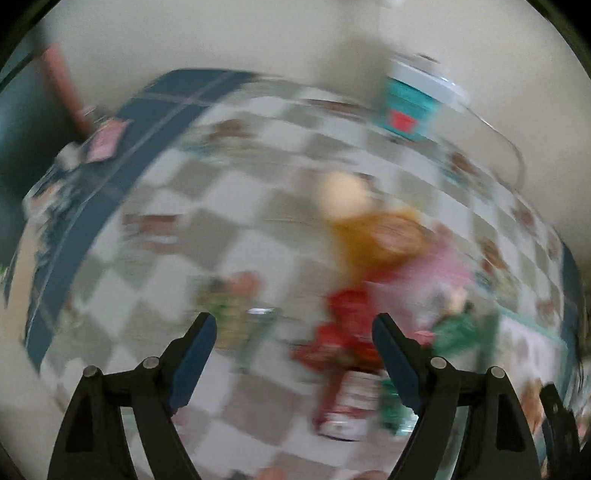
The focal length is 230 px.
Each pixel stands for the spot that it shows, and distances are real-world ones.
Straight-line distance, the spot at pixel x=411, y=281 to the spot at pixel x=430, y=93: 28 cm.
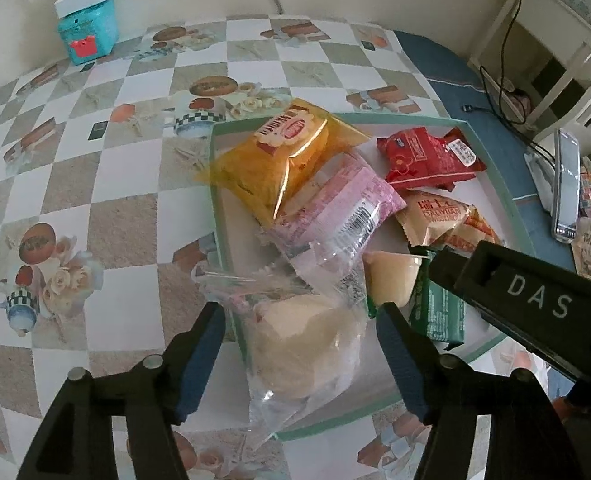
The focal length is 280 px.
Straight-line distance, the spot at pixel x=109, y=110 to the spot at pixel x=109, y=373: 26 cm.
